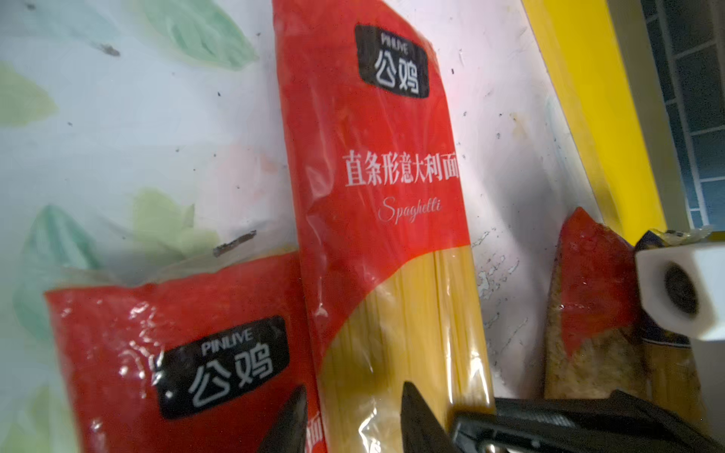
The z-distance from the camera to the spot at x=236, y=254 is 10.8 cm.
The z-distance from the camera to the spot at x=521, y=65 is 19.8 cm.
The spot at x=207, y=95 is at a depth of 10.2 cm.
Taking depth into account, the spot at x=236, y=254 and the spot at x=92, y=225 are 4.6 cm apart.
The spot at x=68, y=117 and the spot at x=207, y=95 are 4.3 cm apart.
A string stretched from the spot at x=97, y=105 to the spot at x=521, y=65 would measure 26.0 cm.
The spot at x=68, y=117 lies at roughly 8.4 cm from the camera.
